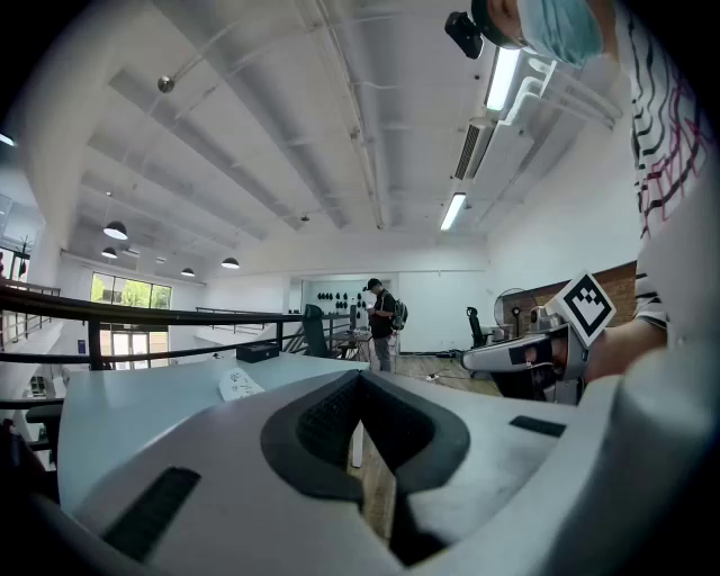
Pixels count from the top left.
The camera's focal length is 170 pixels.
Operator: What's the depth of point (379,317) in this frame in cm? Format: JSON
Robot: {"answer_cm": 247}
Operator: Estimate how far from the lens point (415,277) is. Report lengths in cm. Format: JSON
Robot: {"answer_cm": 434}
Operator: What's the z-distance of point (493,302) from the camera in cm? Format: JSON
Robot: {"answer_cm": 366}
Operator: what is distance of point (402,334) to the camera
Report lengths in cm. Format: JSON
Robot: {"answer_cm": 423}
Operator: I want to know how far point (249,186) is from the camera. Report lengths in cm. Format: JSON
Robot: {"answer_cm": 316}
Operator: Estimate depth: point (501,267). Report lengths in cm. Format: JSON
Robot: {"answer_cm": 339}
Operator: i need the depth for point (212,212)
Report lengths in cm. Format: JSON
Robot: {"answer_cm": 348}
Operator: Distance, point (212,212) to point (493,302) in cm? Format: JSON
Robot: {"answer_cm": 768}
